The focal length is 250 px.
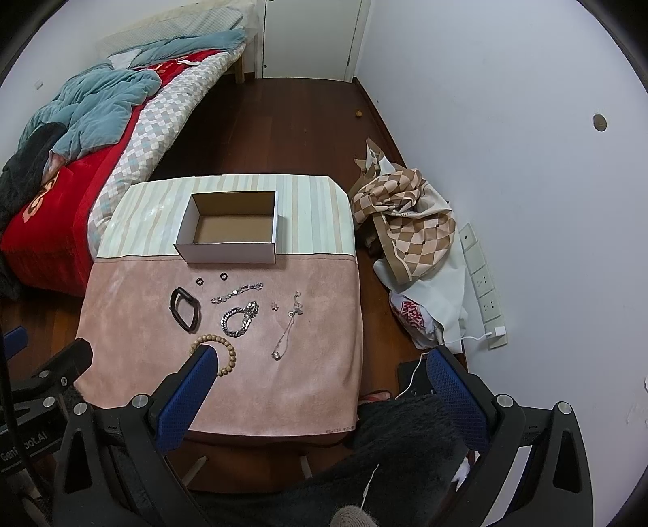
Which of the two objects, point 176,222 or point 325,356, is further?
point 176,222

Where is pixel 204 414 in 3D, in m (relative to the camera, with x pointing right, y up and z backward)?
(-0.184, -0.217, -0.313)

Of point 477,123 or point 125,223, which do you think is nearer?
point 125,223

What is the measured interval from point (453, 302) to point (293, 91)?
75.58 inches

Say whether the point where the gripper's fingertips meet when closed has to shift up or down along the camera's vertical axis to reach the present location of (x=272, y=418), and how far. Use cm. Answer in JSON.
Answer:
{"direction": "down", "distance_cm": 18.0}

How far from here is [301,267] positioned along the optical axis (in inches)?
17.63

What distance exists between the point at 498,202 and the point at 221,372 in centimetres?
82.9

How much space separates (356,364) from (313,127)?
1.460 metres

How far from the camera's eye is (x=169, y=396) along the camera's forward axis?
0.215 ft

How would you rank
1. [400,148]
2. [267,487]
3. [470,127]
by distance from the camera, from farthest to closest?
1. [400,148]
2. [470,127]
3. [267,487]

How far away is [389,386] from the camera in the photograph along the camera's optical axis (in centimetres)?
77.6

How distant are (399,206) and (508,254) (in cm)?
41.1

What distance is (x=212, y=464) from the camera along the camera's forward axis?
58.3 centimetres

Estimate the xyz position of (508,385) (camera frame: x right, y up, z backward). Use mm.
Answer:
(563, -334, -546)

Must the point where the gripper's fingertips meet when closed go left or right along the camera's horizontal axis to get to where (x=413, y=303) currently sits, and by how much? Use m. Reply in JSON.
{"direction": "right", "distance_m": 0.283}

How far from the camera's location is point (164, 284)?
0.396 meters

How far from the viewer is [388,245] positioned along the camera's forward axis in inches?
30.27

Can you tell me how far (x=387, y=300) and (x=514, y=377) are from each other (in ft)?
1.772

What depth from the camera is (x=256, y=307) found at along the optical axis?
404 mm

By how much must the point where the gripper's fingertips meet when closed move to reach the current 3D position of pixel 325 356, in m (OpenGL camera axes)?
(0.003, -0.093, -0.256)

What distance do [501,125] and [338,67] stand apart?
190.4 cm

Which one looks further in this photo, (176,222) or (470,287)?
(470,287)

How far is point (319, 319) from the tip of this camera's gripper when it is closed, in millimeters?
284

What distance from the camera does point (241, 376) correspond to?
0.352m

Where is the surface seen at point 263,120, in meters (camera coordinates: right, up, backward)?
(-0.377, 0.996, -1.355)

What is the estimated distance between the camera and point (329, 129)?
138.0 centimetres

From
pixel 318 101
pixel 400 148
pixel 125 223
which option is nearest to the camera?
pixel 125 223
